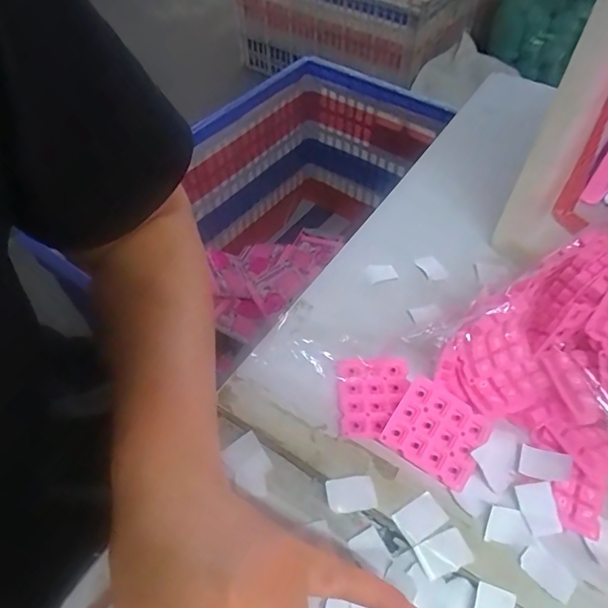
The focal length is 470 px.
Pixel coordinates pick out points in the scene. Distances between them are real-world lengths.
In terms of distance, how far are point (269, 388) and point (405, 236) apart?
196mm

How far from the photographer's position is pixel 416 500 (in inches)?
11.55

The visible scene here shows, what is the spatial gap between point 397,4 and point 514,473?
151.7 cm

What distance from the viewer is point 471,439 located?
30.6cm

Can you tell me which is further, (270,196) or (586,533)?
(270,196)

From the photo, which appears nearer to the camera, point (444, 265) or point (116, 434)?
point (116, 434)

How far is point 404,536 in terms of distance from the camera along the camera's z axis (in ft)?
0.937

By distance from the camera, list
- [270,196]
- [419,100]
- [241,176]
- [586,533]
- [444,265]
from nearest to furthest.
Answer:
1. [586,533]
2. [444,265]
3. [419,100]
4. [241,176]
5. [270,196]

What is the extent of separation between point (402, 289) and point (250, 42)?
6.006 feet

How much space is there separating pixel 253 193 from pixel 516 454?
1.107 meters

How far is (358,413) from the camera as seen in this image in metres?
0.322

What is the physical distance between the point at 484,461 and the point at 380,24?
5.003 feet

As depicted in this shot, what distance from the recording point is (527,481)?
0.971 ft

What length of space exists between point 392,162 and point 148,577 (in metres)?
1.144

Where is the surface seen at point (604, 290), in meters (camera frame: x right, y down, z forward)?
(0.197, -0.009, 0.309)

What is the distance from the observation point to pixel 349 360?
1.140ft

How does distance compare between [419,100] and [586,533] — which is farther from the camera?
[419,100]

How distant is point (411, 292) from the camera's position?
40.1 centimetres

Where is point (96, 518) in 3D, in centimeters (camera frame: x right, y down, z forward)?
(-21.4, 22.1, 48.7)

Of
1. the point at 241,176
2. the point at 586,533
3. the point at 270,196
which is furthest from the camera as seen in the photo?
the point at 270,196

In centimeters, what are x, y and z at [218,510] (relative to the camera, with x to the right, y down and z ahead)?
(-4.1, 9.9, 22.5)

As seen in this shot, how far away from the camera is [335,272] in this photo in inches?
16.38

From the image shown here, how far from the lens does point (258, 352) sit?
1.158 feet
